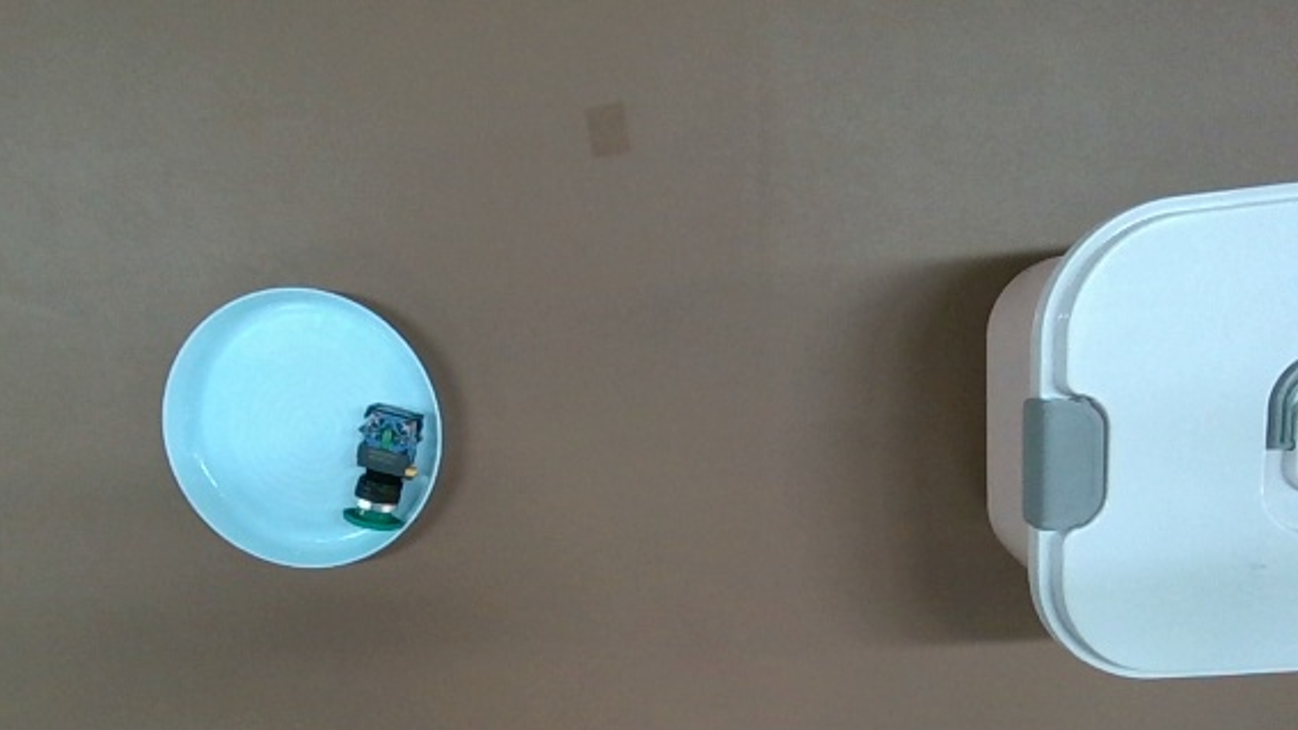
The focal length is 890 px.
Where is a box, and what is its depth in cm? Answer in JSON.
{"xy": [1200, 385], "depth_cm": 40.6}
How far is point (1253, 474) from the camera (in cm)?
41.2
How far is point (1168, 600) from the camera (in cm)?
42.7
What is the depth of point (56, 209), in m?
0.57
